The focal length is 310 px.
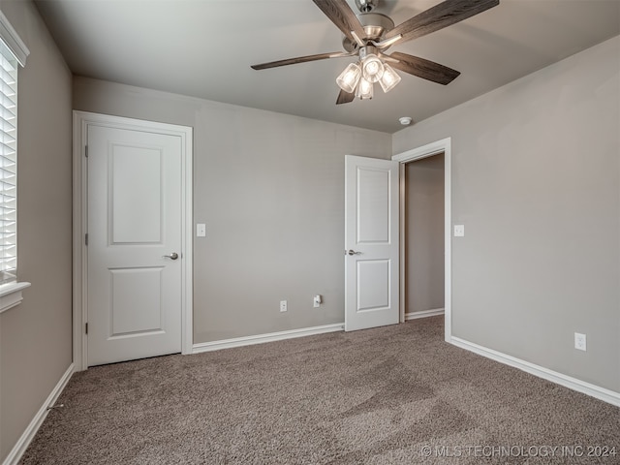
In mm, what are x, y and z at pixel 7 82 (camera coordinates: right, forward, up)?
(-1439, 1489, 712)

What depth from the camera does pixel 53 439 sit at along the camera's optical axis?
170 cm

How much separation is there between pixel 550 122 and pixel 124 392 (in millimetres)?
3701

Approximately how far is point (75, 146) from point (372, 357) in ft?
10.0

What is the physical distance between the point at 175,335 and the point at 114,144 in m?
1.76

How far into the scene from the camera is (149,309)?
9.16 ft

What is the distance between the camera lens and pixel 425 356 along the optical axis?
2846 mm

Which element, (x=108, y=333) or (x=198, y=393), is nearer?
(x=198, y=393)

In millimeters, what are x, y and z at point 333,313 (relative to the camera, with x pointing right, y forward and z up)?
(274, 3613, -933)

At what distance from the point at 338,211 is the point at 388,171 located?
82cm

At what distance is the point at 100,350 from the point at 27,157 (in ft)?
5.57

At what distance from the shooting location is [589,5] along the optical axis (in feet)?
5.77

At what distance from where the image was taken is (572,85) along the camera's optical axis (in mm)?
2262

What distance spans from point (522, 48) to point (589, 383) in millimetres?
2357

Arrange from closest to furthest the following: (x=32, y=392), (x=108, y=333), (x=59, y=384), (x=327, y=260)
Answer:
(x=32, y=392)
(x=59, y=384)
(x=108, y=333)
(x=327, y=260)

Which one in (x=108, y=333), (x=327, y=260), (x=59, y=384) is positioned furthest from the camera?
(x=327, y=260)

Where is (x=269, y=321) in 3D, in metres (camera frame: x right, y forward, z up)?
(-0.42, 3.26, -0.92)

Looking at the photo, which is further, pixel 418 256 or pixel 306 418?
pixel 418 256

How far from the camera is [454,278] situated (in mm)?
3174

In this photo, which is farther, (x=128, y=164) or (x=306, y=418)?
(x=128, y=164)

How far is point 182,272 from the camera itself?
9.49ft

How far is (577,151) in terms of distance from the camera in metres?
2.24

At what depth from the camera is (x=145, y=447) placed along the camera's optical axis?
1.65m
